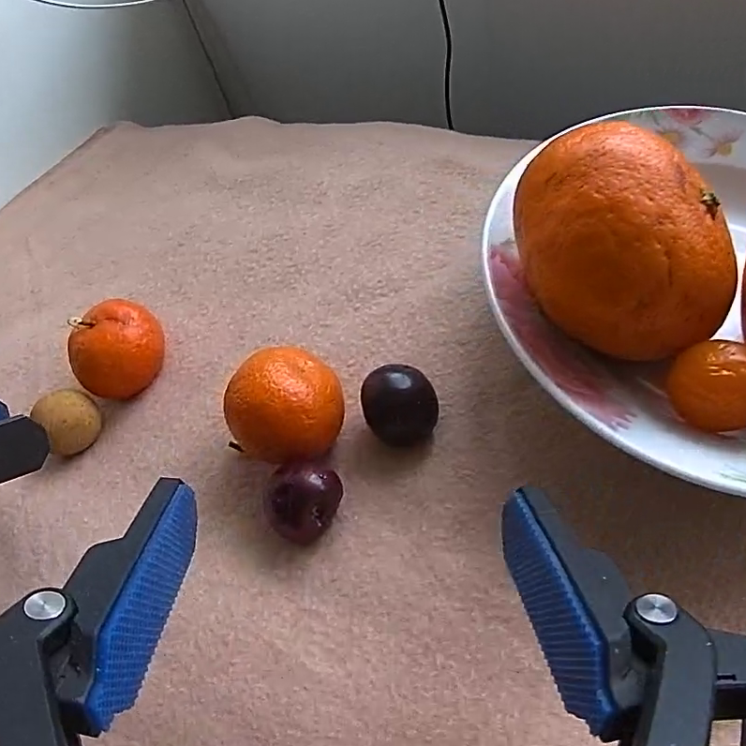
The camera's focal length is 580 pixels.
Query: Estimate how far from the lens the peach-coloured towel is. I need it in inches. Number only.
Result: 5.1
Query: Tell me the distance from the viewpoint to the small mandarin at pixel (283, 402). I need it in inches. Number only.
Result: 6.4
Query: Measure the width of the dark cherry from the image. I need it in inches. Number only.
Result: 0.8
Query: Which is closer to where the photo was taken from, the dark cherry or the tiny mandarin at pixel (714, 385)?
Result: tiny mandarin
